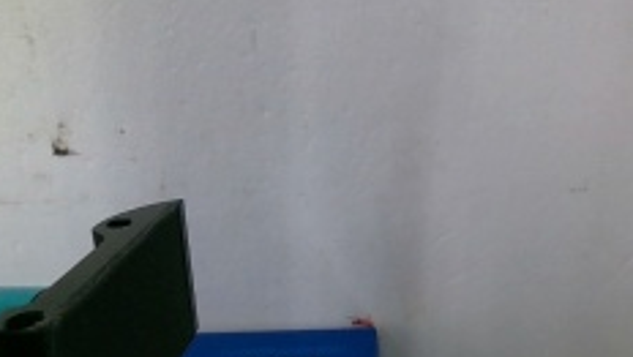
[request] Tell me the distance between the surface at (312, 257) and the surface at (233, 342). In inches, please.
[reply] 1.9 inches
[request] Depth estimate for the surface at (233, 342), please. In inches, please.
[reply] 9.7 inches
[request] Tell me the distance from the viewpoint to the surface at (457, 4). In inches, please.
[reply] 8.2 inches
[request] Is the surface at (55, 129) at less than 20 inches from the camera? Write 1 for yes and 0 for no.
[reply] 1
[request] Let me know the depth of the surface at (170, 322). In inches, please.
[reply] 3.8 inches
[request] Taking 5 inches as the threshold, is the surface at (312, 257) beyond it from the camera? Write 1 for yes and 0 for no.
[reply] 1
[request] If I'm looking through this camera, how far away is the surface at (260, 276) (inches)?
[reply] 9.7 inches
[request] What's the distance to the surface at (620, 181) from the camera position (inches)?
[reply] 8.6 inches
